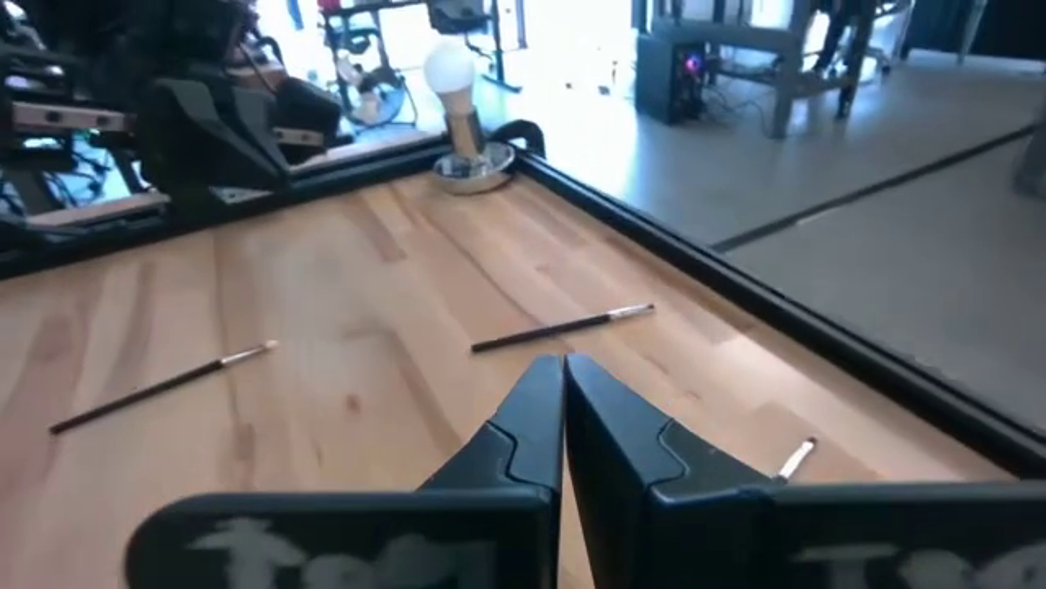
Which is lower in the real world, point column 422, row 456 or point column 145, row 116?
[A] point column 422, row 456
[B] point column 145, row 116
A
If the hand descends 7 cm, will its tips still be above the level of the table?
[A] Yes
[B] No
A
